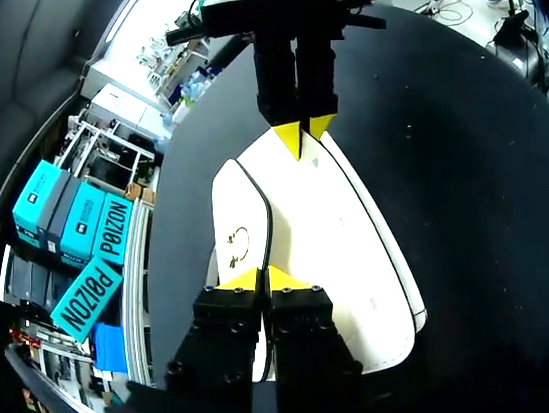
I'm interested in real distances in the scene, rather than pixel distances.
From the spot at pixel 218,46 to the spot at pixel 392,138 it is 109 centimetres.
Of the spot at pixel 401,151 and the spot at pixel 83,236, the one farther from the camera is the spot at pixel 83,236.
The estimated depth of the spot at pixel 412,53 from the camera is 16 centimetres.
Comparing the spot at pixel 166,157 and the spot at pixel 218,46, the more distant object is the spot at pixel 218,46.
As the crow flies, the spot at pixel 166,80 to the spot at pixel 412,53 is 506 centimetres.
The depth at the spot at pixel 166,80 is 367 centimetres.
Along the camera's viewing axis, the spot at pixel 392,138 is 16 centimetres out.
